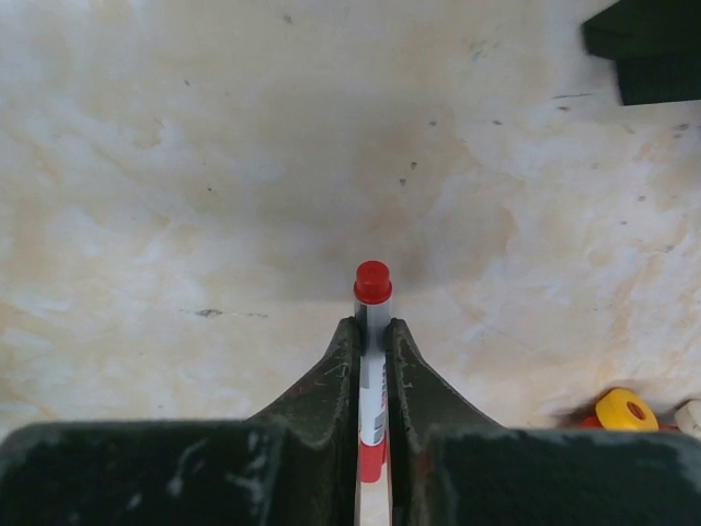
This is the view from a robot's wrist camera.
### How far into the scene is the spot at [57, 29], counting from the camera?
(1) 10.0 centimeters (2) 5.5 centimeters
(1)

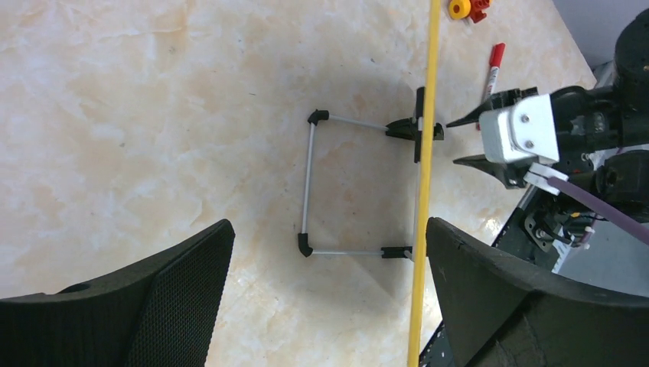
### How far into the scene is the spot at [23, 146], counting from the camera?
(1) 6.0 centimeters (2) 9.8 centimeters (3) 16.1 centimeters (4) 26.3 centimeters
(4)

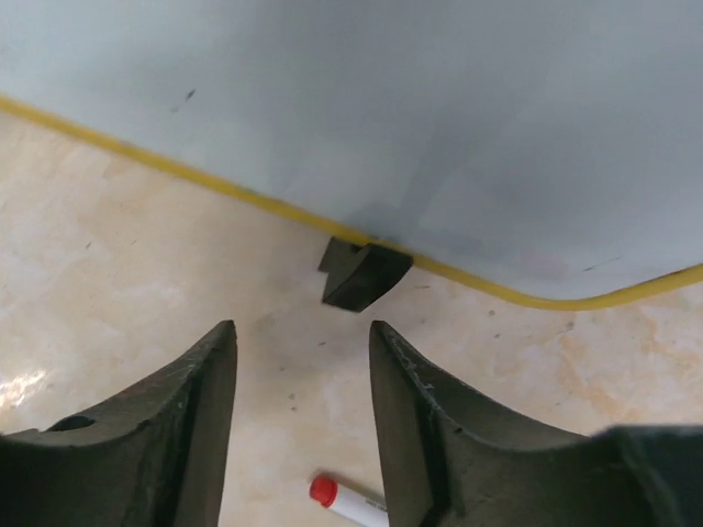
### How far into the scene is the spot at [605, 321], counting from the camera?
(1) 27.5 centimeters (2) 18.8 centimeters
(2)

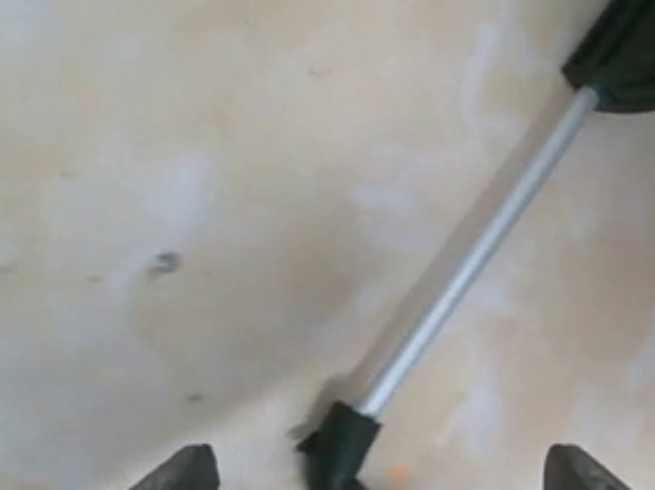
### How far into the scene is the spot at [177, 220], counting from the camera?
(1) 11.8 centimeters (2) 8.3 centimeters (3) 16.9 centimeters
(3)

